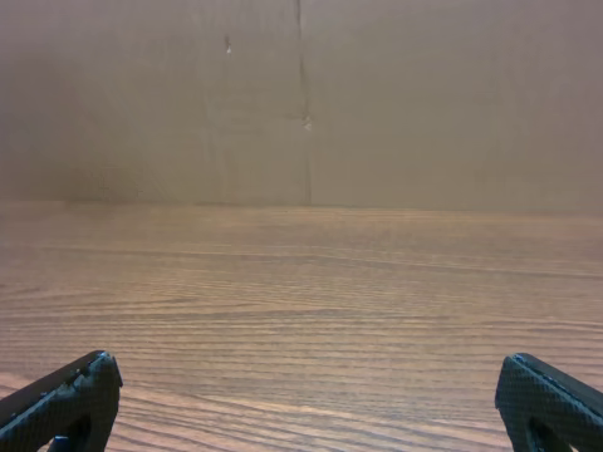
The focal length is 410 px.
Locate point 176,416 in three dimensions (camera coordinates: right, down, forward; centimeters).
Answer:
(-9.3, 14.2, 30.5)

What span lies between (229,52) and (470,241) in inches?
16.17

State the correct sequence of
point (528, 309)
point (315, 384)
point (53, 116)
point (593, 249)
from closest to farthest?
1. point (315, 384)
2. point (528, 309)
3. point (593, 249)
4. point (53, 116)

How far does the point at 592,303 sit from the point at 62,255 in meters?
0.62

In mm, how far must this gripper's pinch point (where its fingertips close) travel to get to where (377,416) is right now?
233

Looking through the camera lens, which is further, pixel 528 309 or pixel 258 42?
pixel 258 42

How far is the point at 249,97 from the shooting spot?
0.58m

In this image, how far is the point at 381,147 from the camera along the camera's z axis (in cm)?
58.5

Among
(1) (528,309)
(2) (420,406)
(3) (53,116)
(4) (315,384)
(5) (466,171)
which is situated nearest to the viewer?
(2) (420,406)

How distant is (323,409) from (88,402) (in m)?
0.25

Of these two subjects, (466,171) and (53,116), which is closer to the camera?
(466,171)

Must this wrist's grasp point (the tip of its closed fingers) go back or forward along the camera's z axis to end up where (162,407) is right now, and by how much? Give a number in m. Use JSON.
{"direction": "forward", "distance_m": 0.218}

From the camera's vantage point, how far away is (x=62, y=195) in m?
0.71

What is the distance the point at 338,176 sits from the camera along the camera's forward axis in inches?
24.27

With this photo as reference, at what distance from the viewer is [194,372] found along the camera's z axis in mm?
345

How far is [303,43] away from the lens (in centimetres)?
53.7

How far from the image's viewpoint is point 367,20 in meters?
0.51

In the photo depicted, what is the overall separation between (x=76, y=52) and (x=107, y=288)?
361mm

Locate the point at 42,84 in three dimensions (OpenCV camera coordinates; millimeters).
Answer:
(-396, -216, 622)

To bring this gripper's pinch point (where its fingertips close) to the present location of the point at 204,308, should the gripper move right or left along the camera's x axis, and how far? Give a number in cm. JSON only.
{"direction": "left", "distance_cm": 10.2}

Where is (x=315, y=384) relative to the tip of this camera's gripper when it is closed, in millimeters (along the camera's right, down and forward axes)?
(10, 92, 230)

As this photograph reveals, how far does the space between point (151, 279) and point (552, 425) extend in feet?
1.51

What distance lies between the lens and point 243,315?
40.9cm

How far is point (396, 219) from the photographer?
58.9cm

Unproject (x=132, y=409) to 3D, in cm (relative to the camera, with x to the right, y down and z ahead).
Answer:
(-12.9, 14.1, 31.2)

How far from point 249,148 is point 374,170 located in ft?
0.63
